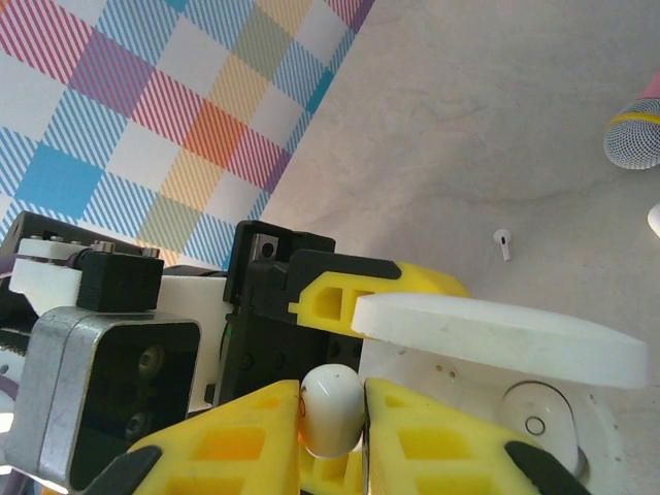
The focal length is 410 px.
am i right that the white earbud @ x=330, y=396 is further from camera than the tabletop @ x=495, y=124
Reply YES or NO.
NO

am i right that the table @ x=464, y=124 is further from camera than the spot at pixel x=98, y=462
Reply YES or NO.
YES

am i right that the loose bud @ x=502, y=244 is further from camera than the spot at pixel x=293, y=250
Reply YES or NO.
YES

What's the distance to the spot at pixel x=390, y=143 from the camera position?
56.9 cm

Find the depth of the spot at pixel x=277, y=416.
7.2 cm

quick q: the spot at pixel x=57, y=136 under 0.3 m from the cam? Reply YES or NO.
NO

